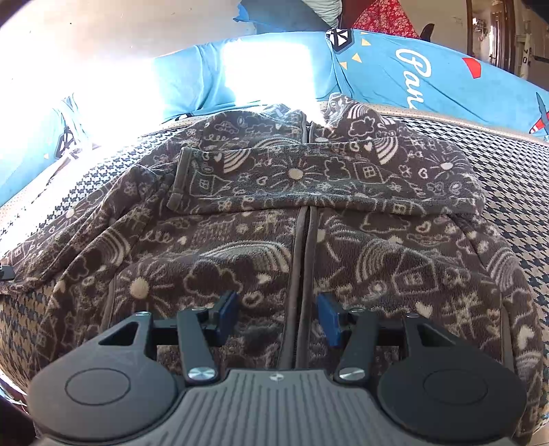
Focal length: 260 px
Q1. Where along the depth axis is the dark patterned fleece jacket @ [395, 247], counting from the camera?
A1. Looks like 16.7 centimetres.

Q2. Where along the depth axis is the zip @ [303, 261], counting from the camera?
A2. Looks like 17.8 centimetres.

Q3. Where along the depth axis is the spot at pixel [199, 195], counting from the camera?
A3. Looks like 25.2 centimetres.

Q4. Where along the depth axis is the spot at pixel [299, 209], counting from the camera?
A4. Looks like 22.2 centimetres.

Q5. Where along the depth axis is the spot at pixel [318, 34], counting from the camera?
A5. Looks like 39.0 centimetres.

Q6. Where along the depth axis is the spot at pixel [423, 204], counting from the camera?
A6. Looks like 19.6 centimetres.

